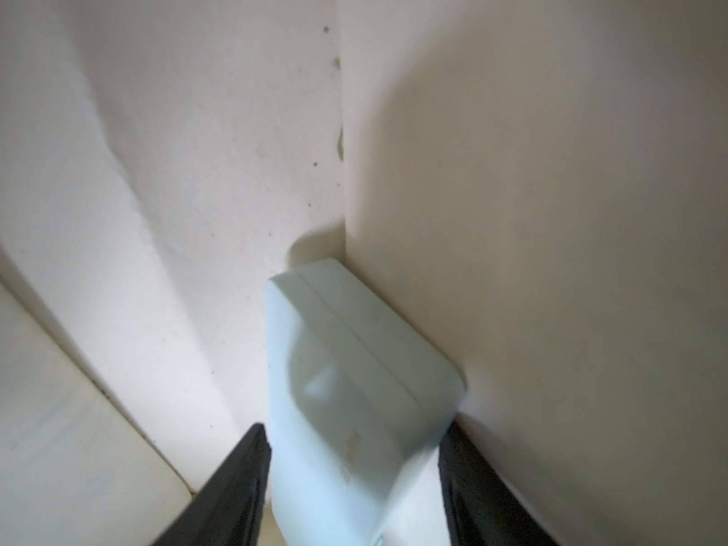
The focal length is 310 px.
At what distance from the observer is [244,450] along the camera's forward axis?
0.263 feet

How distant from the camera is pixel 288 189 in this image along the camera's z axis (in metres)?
0.090

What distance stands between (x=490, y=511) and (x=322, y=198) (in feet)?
0.262

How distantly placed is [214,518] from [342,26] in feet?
0.334

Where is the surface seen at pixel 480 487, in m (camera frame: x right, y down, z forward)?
(0.026, 0.045, 0.070)

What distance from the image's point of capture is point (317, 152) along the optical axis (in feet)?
0.270

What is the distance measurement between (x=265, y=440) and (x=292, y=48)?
0.324ft

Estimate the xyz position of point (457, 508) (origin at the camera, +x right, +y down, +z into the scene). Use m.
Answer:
(0.025, 0.059, 0.084)

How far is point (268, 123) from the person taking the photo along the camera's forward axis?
8.1 centimetres

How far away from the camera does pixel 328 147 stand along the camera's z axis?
8.1 cm

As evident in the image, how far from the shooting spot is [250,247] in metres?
0.102

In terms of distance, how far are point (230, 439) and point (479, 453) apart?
0.469ft

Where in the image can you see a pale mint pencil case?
[349, 378]

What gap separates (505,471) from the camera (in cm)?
7.7

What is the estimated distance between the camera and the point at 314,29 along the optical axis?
69mm
